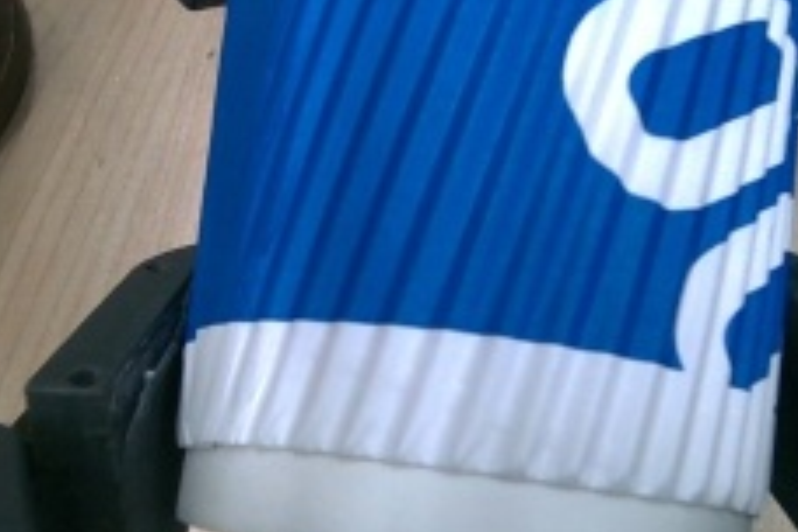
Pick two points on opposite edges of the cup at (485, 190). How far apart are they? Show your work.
Actual size ~ 5.2 cm
Endpoints: (210, 165), (789, 218)
Apparent size = sqrt((789 - 210)**2 + (218 - 165)**2) = 581 px
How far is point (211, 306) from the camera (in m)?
0.068
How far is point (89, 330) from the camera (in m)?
0.077
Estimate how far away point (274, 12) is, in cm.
6.6
